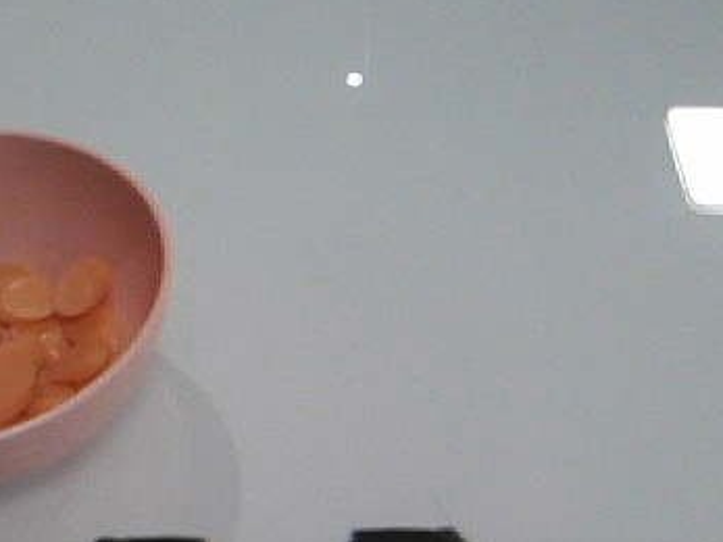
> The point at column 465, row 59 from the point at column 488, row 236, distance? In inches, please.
About 4.8 inches
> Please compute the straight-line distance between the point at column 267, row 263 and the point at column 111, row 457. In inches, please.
About 4.1 inches
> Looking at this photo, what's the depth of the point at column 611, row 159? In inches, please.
About 17.9 inches
